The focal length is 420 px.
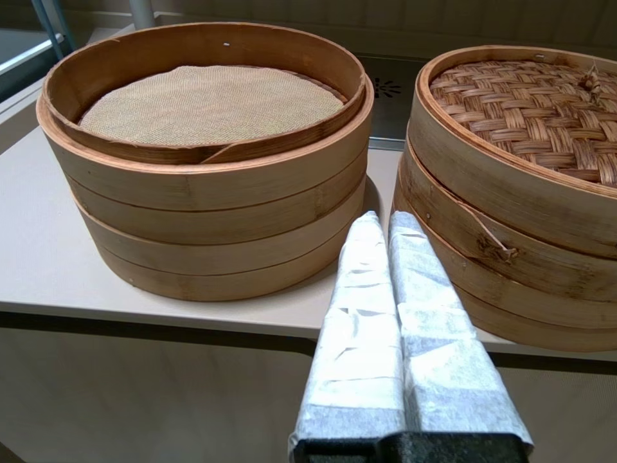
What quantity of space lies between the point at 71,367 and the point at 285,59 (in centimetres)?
37.3

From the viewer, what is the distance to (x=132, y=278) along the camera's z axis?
1.191 ft

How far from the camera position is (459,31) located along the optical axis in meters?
0.700

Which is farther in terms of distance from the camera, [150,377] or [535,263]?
[150,377]

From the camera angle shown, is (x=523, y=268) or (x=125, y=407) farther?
(x=125, y=407)

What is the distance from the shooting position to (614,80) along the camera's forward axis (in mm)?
327

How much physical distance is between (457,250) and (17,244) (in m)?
0.393

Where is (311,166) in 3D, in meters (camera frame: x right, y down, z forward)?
(0.003, -0.044, 0.291)

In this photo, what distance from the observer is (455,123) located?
26.7cm

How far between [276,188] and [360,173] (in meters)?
0.090

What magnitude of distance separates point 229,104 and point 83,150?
0.467 feet

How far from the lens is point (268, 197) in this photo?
29.1cm

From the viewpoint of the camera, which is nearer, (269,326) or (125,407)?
(269,326)

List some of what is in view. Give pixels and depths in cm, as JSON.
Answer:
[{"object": "shallower banded steamer", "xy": [544, 271], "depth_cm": 25.8}, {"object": "taller steamer", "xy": [210, 193], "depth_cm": 28.1}, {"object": "bamboo steamer lid", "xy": [589, 128], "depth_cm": 26.7}]

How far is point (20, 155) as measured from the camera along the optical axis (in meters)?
0.510

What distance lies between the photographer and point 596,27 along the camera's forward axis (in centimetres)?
62.5

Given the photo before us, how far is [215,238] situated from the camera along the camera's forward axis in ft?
1.009

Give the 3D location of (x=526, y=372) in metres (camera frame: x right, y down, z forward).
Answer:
(0.180, 0.117, 0.329)
